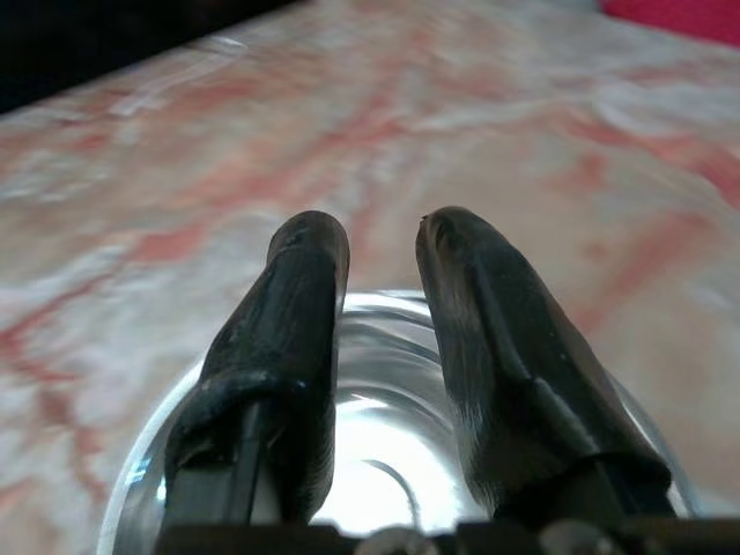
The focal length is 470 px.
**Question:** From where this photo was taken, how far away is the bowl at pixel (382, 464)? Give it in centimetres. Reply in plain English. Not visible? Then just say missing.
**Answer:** Roughly 16.6 cm from the viewpoint.

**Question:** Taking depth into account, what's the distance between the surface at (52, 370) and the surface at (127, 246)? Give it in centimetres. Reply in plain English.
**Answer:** About 10.0 cm.

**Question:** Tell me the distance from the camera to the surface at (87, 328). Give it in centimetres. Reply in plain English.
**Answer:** Looks like 28.6 cm.

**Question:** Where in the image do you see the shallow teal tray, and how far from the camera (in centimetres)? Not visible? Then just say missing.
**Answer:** missing

